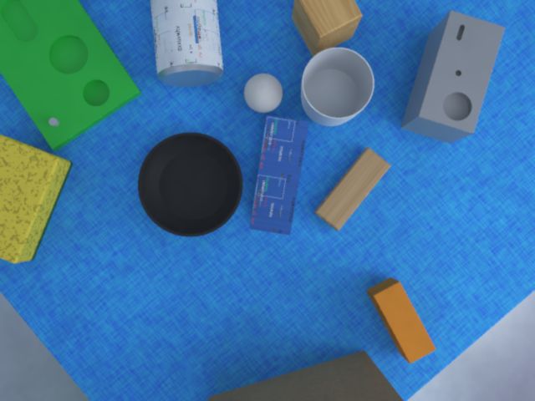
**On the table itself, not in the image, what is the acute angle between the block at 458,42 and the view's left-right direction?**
roughly 73°

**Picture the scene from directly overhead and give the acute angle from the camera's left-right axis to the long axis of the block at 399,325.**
roughly 62°

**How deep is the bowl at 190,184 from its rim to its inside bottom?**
roughly 21 mm

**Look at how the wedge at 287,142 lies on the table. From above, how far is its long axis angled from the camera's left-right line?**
roughly 81°

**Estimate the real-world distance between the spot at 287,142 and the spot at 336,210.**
roughly 87 mm

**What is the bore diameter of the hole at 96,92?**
roughly 28 mm

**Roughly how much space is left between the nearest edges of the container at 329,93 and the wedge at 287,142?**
roughly 7 mm

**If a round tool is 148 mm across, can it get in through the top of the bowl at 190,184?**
no

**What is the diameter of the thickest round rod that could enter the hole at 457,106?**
roughly 28 mm

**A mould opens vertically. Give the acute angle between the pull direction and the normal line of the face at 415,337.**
roughly 0°

